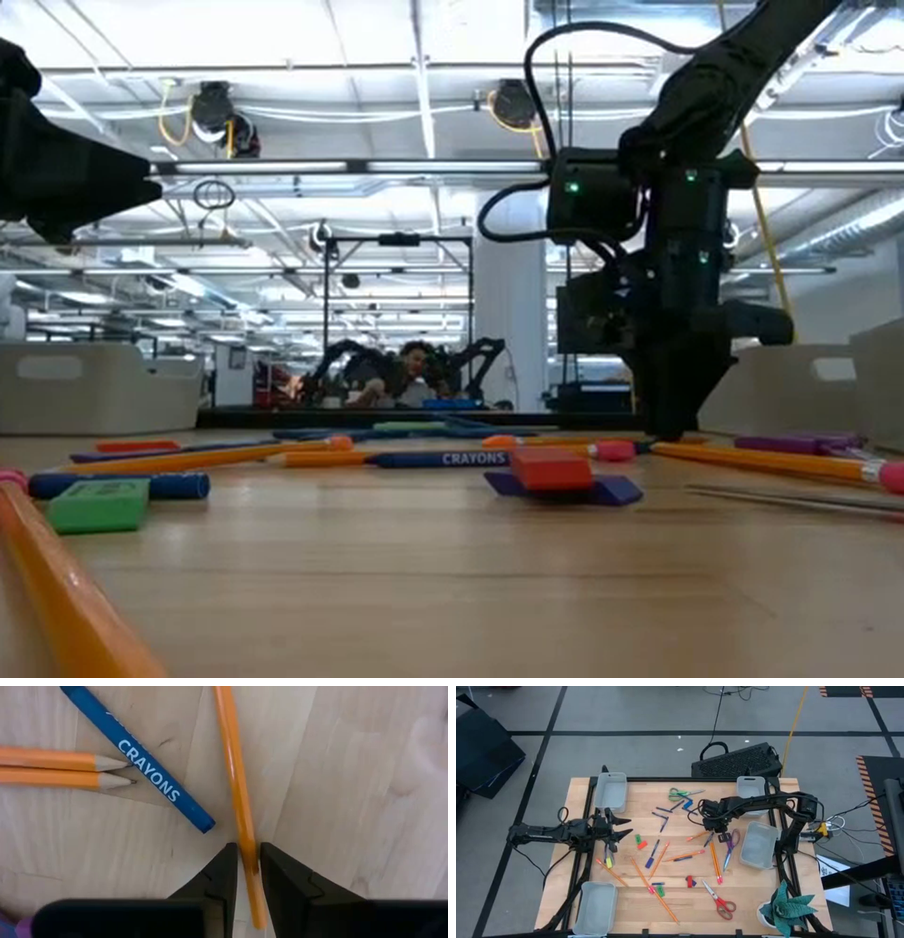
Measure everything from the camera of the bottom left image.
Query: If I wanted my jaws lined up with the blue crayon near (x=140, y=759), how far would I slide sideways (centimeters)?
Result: For the blue crayon near (x=140, y=759): 4.4 cm left.
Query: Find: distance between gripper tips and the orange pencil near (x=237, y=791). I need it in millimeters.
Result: About 32 mm.
